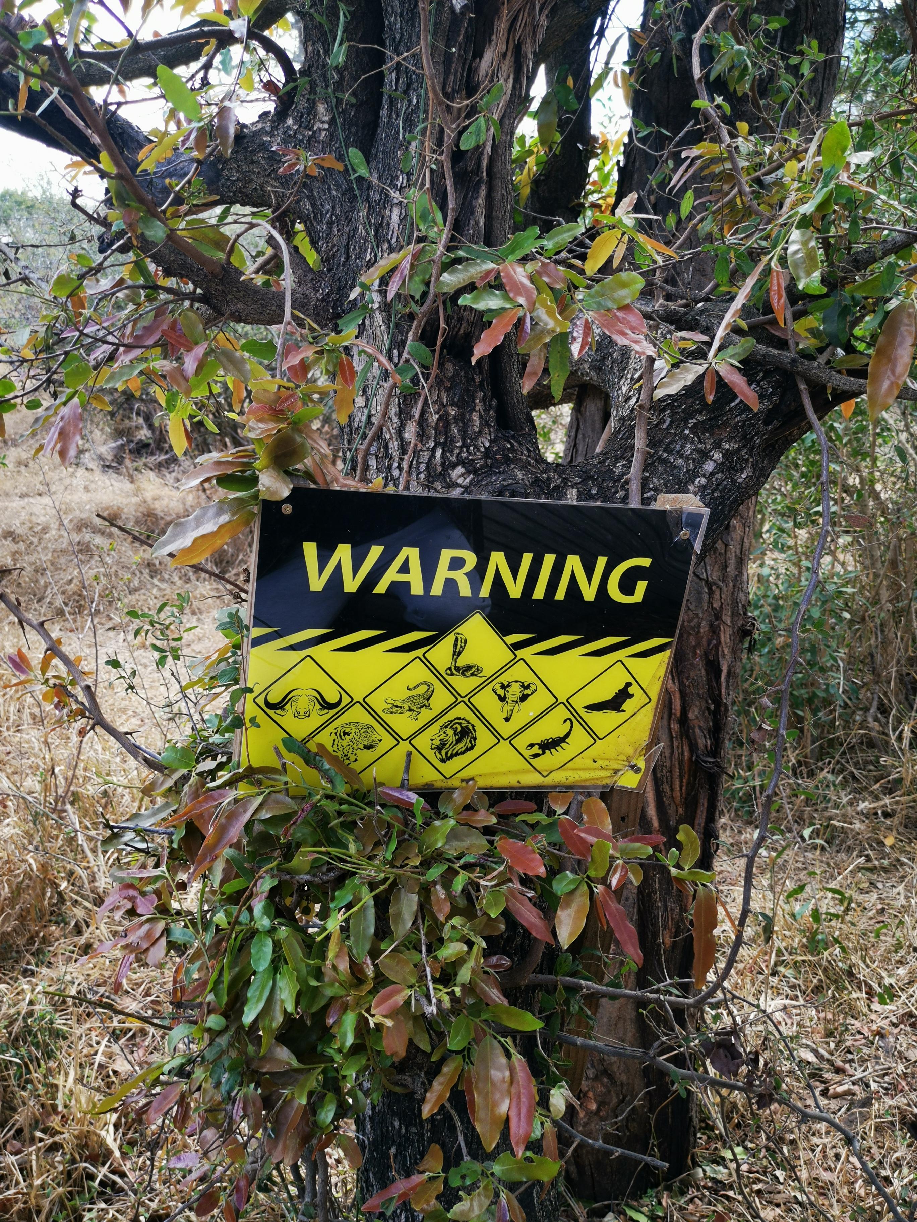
depth to the orange leaf near [490, 1091]	90.5 cm.
depth to the point at [550, 356]	94.7 cm.
depth to the point at [294, 691]	96.6 cm.
depth to the point at [461, 633]	98.8 cm.
depth to the point at [840, 307]	110.8 cm.
measured distance the orange leaf near [490, 1091] to the point at [840, 307]	88.9 cm.
the point at [461, 633]–the point at [294, 691] distance	17.2 cm.
